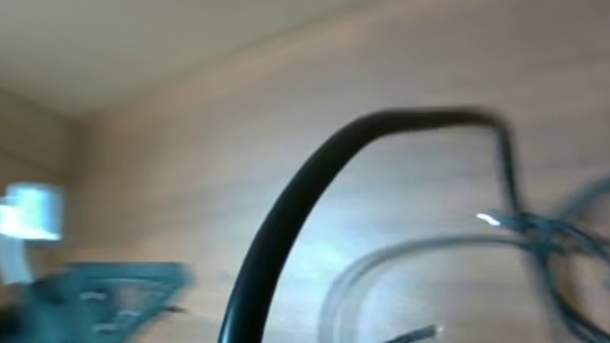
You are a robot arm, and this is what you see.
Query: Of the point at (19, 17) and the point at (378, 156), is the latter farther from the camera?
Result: nope
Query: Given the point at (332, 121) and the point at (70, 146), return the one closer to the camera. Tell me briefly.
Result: Pretty sure it's the point at (332, 121).
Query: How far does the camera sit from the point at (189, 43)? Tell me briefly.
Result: 78.3 cm.
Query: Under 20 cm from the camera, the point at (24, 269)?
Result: nope
